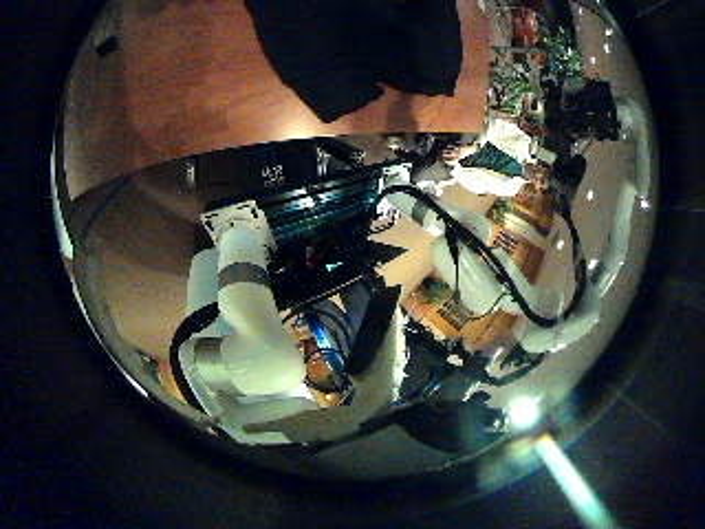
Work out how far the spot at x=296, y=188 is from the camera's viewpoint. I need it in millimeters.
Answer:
It's 371 mm away.
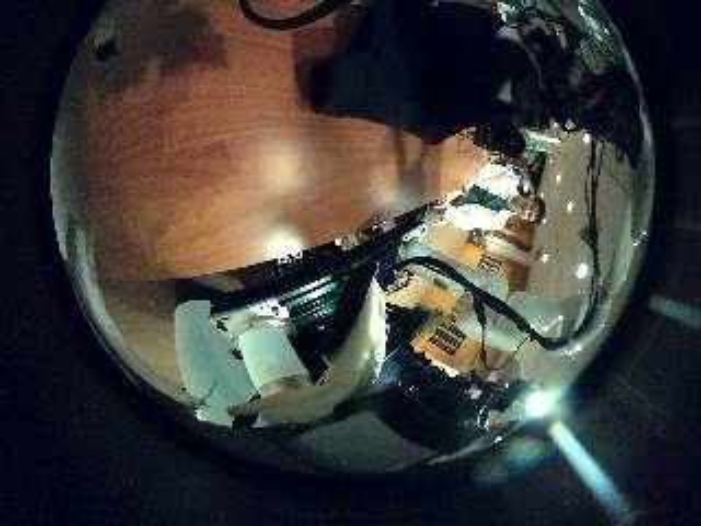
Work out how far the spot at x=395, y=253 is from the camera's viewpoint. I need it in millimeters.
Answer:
It's 436 mm away.
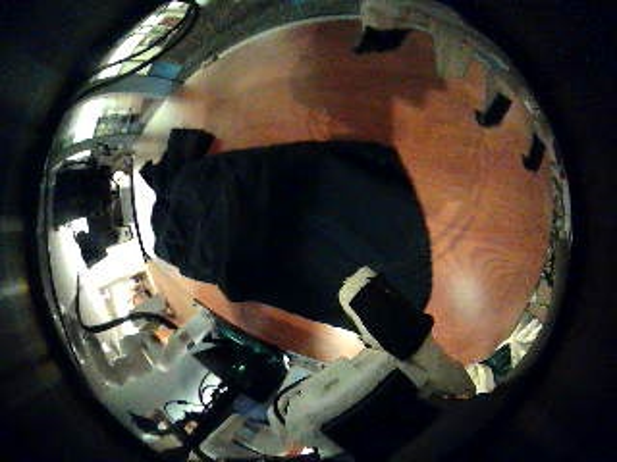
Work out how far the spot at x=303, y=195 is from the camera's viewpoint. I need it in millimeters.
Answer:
It's 157 mm away.
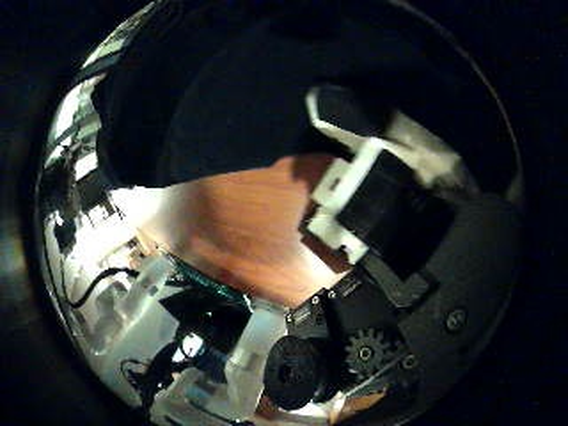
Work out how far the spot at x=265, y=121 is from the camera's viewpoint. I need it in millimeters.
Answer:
It's 61 mm away.
